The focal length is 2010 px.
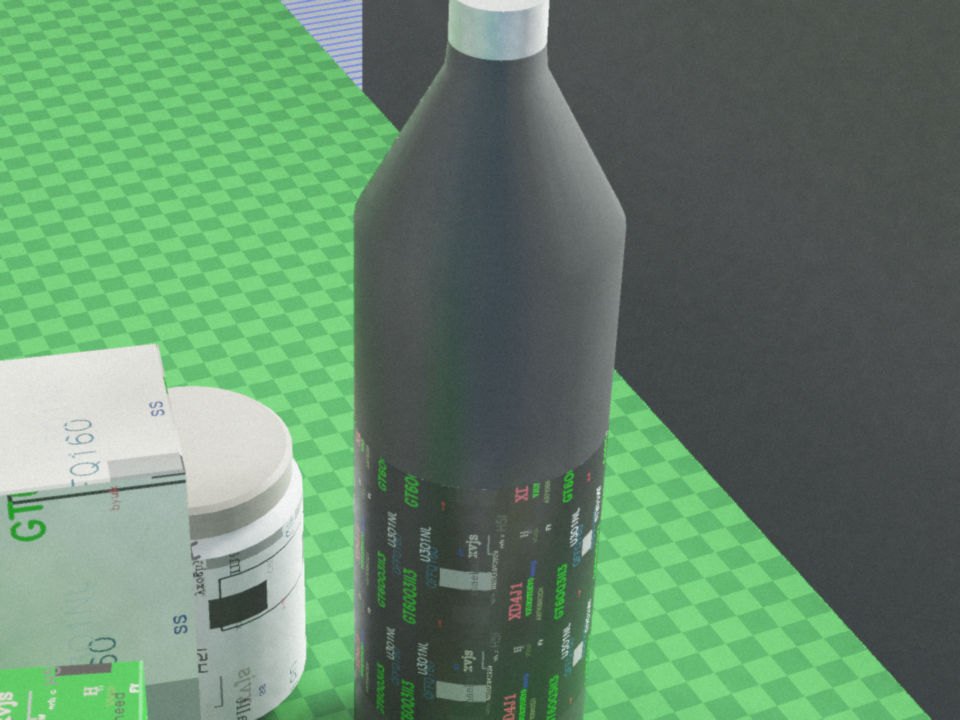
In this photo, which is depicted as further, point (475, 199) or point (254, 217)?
point (254, 217)

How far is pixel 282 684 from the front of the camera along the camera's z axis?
779mm

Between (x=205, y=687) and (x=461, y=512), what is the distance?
15.2cm

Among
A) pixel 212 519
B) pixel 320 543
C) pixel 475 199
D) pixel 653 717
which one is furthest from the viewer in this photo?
pixel 320 543

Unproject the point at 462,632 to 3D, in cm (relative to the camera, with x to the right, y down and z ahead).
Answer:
(-0.6, 9.4, 69.2)

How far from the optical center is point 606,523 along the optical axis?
891 mm

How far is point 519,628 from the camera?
694 millimetres

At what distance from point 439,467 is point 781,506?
1.928 feet

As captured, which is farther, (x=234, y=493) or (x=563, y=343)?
(x=234, y=493)

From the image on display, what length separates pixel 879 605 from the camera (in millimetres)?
1130

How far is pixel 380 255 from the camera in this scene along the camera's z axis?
626 mm

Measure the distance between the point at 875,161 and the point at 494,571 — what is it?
17.64 inches

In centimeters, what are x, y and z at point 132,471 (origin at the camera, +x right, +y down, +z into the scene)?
(-10.1, 3.2, 58.3)

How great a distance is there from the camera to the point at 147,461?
58.8 centimetres

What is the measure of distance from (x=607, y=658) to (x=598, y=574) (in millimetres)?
52

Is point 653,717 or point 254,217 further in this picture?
point 254,217

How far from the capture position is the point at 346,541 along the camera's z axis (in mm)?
875

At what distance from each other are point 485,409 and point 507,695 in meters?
0.13

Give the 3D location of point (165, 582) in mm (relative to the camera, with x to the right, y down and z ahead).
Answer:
(-95, 67, 606)

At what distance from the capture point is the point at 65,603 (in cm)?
60.1

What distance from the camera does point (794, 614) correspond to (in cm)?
84.5

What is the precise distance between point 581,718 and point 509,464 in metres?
0.15

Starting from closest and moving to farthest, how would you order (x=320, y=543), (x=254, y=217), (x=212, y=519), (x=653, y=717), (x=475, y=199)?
(x=475, y=199) → (x=212, y=519) → (x=653, y=717) → (x=320, y=543) → (x=254, y=217)
